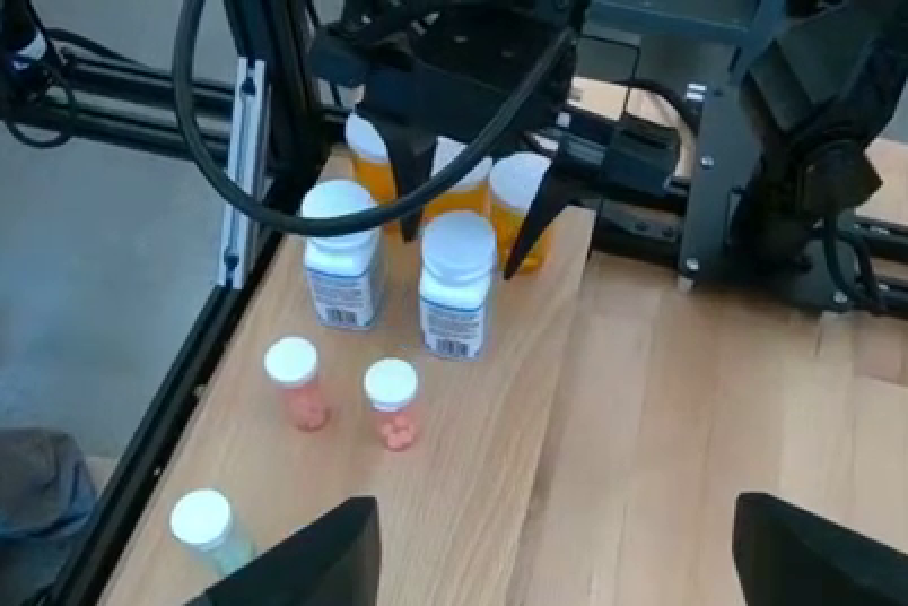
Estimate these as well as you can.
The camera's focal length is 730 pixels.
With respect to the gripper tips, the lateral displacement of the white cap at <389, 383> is 0.064 metres left.
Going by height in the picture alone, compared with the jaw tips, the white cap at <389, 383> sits higher.
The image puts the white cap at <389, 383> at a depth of 0.366 metres.
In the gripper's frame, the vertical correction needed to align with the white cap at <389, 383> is 0.065 metres down.
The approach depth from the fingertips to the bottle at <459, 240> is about 0.294 metres.
